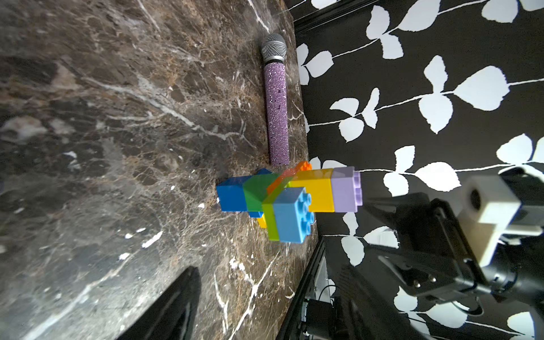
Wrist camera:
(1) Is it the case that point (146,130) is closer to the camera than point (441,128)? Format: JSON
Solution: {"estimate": true}
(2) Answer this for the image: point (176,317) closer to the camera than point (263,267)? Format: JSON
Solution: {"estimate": true}
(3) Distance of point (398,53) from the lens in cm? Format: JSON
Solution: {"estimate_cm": 58.2}
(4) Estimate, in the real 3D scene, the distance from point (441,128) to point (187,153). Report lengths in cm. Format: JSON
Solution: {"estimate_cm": 69.3}
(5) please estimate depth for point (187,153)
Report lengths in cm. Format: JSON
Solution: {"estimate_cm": 20.1}
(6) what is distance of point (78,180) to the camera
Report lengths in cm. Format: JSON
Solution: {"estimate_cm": 12.2}
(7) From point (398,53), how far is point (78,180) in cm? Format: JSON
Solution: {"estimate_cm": 77.1}
